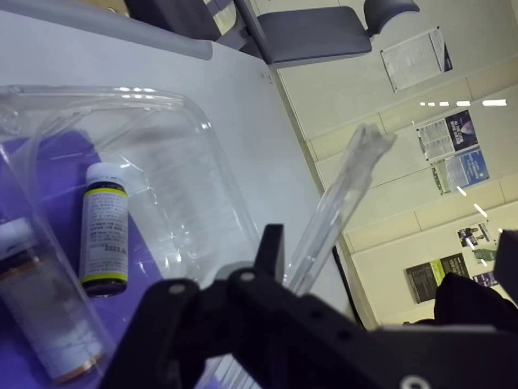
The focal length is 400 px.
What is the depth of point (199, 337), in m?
0.111
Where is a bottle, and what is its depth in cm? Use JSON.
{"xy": [103, 266], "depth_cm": 21.7}
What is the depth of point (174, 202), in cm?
34.5
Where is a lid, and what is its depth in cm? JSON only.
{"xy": [3, 241], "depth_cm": 18.1}
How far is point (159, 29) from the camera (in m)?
0.433
